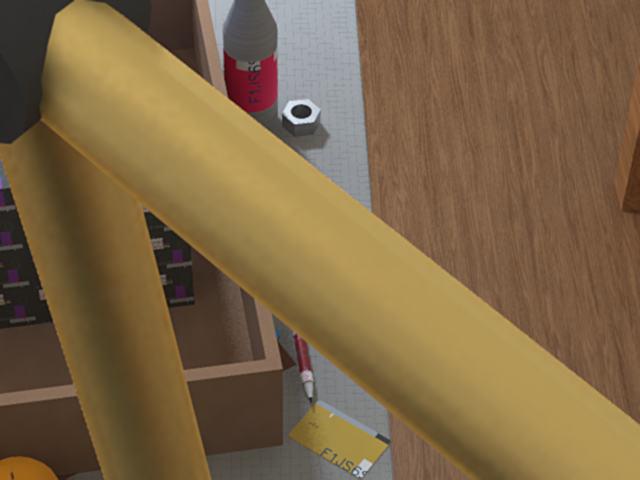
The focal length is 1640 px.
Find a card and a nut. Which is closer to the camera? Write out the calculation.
Card: at (339, 439), depth ≈ 159.4 cm
Nut: at (301, 111), depth ≈ 189.3 cm
Comparison: 159.4 < 189.3
Closer: card
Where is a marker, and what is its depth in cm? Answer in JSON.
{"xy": [304, 365], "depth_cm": 164.0}
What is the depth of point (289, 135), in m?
1.879
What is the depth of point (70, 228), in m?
1.053
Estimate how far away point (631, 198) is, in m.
2.924
